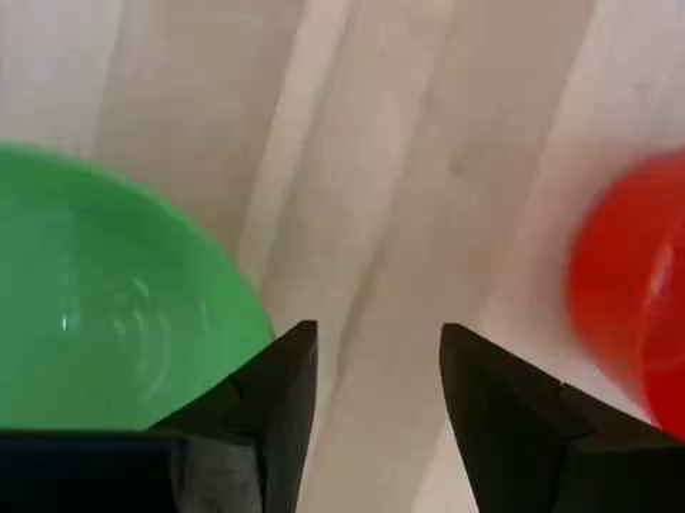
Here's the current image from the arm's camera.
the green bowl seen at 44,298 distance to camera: 0.148 m
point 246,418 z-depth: 0.061 m
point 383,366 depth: 0.173 m
